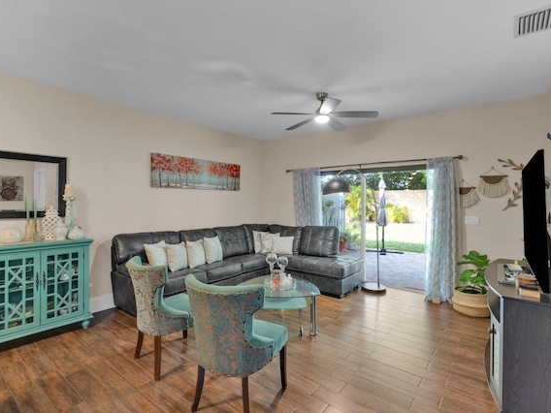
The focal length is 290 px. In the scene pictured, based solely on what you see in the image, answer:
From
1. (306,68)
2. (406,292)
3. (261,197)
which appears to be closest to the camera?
(306,68)

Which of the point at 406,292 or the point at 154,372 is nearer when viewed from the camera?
the point at 154,372

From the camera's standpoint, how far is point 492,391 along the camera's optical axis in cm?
206

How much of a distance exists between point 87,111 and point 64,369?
2957mm

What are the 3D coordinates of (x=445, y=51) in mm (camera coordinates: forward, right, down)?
(2624, 1535, -1395)

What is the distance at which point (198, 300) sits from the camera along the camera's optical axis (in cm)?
182

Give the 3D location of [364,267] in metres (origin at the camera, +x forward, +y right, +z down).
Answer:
(5.11, 1.56, 1.07)

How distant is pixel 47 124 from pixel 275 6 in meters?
3.01

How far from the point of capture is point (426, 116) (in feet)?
14.8

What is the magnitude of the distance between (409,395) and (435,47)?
9.37 ft

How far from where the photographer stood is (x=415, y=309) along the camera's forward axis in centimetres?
394

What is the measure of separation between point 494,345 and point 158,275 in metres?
2.56

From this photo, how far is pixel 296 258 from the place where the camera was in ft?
16.0

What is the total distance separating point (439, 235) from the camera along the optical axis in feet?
14.0

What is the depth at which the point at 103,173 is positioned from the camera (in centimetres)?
385

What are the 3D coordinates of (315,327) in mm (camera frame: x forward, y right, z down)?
(3177, 441, 1324)

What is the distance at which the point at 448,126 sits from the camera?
4.31 m

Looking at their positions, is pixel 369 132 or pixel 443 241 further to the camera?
pixel 369 132

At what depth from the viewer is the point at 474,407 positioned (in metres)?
2.03

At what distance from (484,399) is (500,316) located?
75 cm

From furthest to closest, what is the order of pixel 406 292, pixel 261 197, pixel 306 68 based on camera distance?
pixel 261 197, pixel 406 292, pixel 306 68

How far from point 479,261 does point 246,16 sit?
148 inches

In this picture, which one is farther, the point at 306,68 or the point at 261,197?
the point at 261,197
